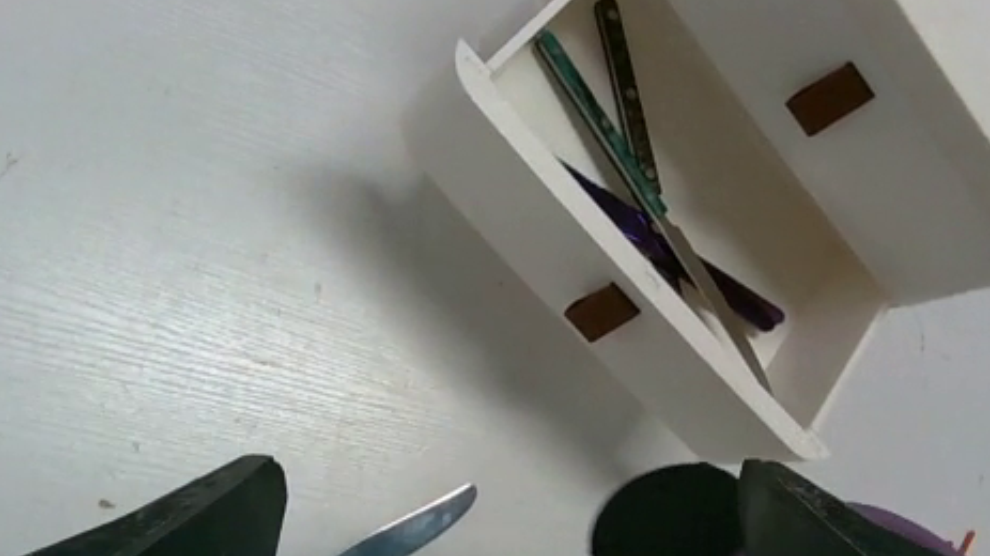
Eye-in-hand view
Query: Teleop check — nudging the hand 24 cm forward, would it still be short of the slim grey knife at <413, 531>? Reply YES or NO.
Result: NO
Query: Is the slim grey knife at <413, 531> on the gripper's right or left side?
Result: Left
